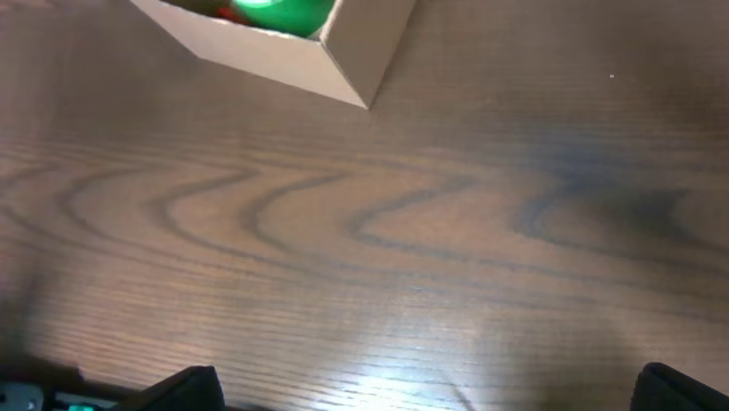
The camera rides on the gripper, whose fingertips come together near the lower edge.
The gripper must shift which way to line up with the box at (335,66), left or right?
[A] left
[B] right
[A]
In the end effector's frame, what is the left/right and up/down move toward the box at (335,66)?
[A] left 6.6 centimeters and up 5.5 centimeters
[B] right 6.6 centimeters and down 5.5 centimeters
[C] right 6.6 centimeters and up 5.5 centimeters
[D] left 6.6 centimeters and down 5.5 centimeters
[A]
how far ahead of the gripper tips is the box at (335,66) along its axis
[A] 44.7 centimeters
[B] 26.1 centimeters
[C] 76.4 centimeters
[B]
